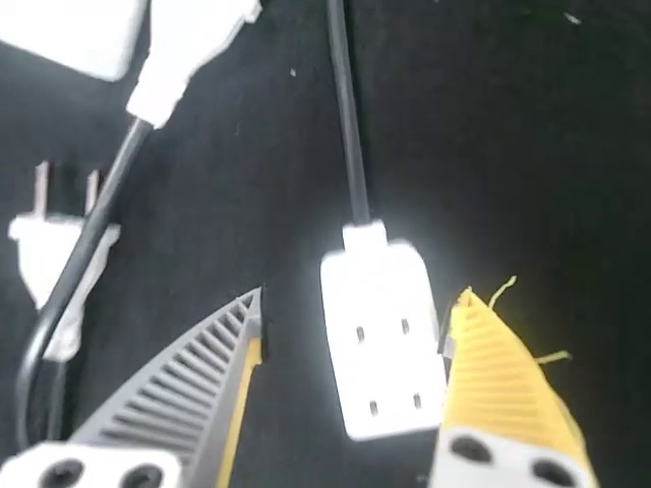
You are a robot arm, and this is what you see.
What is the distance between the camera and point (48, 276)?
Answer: 4.6 inches
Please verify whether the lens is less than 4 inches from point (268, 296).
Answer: No
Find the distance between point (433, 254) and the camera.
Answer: 5.1 inches
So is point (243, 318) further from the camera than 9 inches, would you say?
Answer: No
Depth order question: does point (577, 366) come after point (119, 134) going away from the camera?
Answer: Yes
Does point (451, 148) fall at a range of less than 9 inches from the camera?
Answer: Yes
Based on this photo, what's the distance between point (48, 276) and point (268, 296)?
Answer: 2.2 inches
